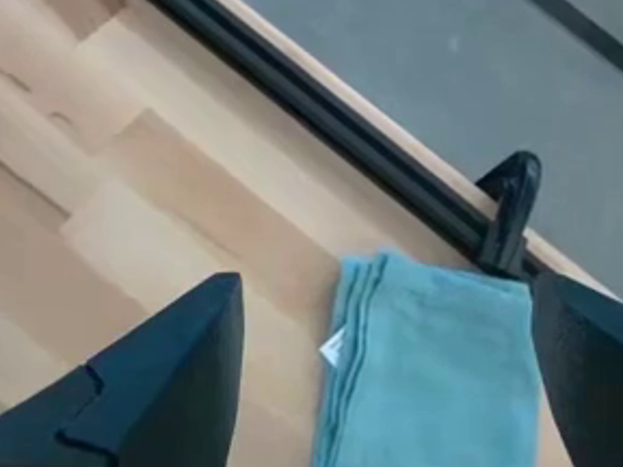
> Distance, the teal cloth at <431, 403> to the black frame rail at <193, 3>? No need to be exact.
about 27 cm
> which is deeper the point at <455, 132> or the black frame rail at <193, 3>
the point at <455, 132>
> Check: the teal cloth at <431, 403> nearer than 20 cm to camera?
nope
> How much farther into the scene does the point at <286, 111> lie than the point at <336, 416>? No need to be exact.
about 6 cm
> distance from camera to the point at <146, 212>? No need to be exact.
about 38 cm
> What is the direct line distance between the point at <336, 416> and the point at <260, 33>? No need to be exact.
about 22 cm
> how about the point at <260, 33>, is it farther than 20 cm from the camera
yep
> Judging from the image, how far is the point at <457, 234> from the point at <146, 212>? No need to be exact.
about 18 cm
